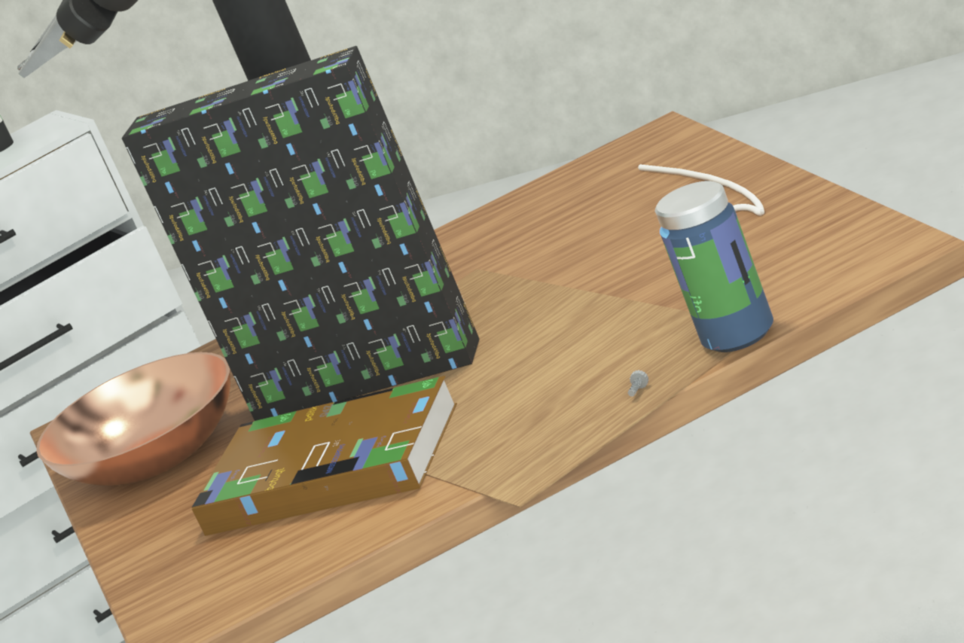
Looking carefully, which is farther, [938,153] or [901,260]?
[938,153]

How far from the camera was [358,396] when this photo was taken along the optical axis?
6.095 feet

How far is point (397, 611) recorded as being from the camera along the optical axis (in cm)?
340.3

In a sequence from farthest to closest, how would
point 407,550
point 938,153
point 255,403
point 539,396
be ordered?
point 938,153 > point 255,403 > point 539,396 > point 407,550

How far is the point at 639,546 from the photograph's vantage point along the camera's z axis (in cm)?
330.7

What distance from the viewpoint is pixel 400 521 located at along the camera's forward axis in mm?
1694

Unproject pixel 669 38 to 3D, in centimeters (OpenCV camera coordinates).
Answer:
(39.6, -60.0, 471.5)

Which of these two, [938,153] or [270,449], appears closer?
[270,449]

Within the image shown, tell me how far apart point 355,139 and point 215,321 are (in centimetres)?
21.7

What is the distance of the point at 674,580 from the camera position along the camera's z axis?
3184 mm

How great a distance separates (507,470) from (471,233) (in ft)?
1.71

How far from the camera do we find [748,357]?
1.73 metres

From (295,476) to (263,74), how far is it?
37.4 centimetres

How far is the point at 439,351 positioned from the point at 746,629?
1.24 m

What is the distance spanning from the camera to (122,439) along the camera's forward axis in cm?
201.9

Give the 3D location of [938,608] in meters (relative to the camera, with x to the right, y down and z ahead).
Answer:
(0.592, 0.372, 2.885)

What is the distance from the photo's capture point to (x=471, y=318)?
6.338 feet

